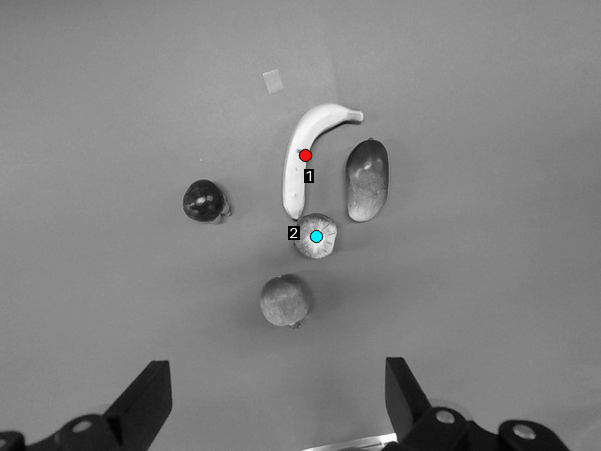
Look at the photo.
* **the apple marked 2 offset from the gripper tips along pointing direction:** 370 mm
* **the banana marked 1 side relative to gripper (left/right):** right
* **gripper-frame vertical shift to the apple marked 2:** up 20 mm
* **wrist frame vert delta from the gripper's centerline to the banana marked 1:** up 138 mm
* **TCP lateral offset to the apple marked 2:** right 29 mm
